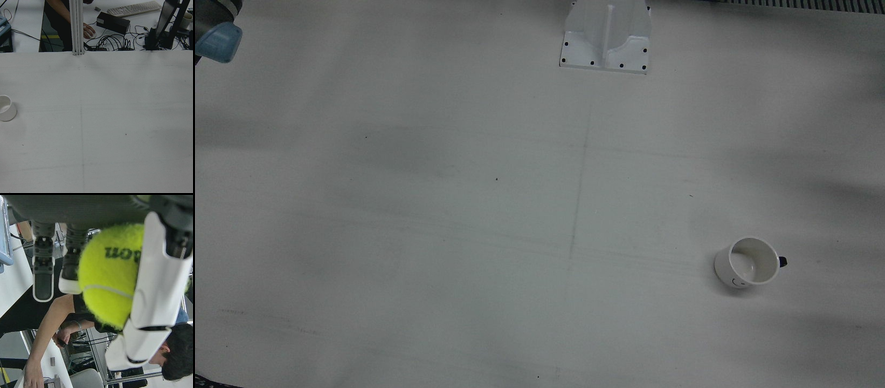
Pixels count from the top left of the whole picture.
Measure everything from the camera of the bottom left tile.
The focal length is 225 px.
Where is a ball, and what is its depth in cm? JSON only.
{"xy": [116, 273], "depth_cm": 10.4}
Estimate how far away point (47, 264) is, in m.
0.184
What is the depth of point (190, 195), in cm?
6.3
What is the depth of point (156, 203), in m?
0.076
